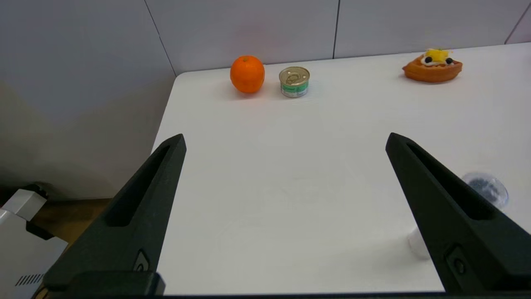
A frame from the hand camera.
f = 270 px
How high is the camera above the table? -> The camera is at 37.6 cm.
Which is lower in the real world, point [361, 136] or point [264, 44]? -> It's point [361, 136].
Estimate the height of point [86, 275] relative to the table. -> It's 31.7 cm up.
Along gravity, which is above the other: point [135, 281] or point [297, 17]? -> Point [135, 281] is higher.
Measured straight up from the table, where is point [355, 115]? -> It's 0.0 cm up.
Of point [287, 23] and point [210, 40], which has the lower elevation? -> Point [210, 40] is lower.
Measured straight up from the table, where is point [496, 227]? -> Its height is 30.2 cm.
